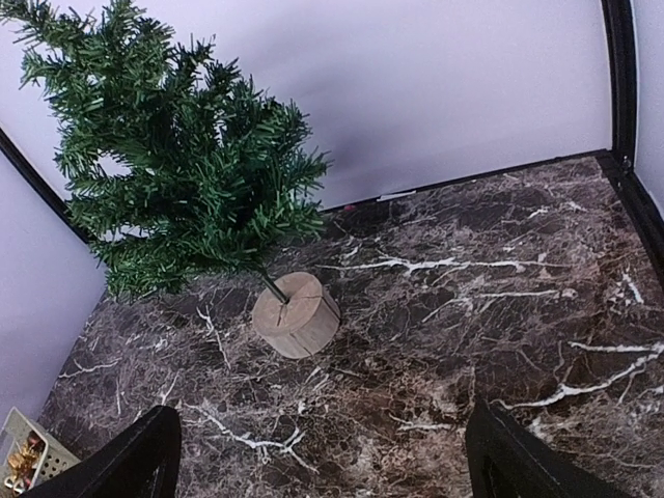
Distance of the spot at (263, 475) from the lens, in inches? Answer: 12.4
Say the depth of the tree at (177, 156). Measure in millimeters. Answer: 243
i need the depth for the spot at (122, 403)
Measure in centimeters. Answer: 49.1
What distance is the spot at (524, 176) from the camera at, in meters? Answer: 0.429
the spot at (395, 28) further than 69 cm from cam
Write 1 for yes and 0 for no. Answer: 0
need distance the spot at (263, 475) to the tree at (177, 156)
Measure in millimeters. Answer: 315
